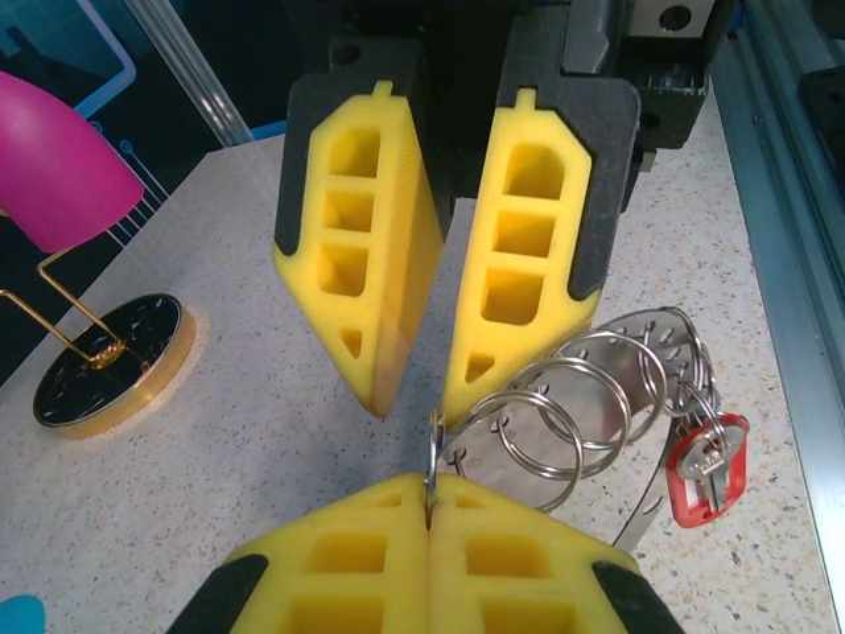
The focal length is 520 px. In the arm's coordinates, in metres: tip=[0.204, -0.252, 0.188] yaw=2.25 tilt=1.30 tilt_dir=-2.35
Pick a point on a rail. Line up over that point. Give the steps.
Rail: at (792, 198)
Where the gripper would land: below the image
Offset right in the image ≈ 0.194 m
Offset up in the image ≈ 0.264 m
Image right, in the arm's axes = (cos(yaw), sin(yaw)) = (cos(2.25), sin(2.25)) = (-0.628, 0.778)
Image up, in the arm's axes = (-sin(yaw), cos(yaw)) = (-0.778, -0.628)
Move = offset right × image right + offset up × image up = 0.194 × (-0.628, 0.778) + 0.264 × (-0.778, -0.628) = (-0.327, -0.015) m
New position = tip + move = (0.204, -0.252) + (-0.327, -0.015) = (-0.123, -0.267) m
Length of the move = √((-0.327)² + (-0.015)²) = 0.327 m
Lined up before moving (within 0.02 m)? 0.327 ≥ 0.02, so no
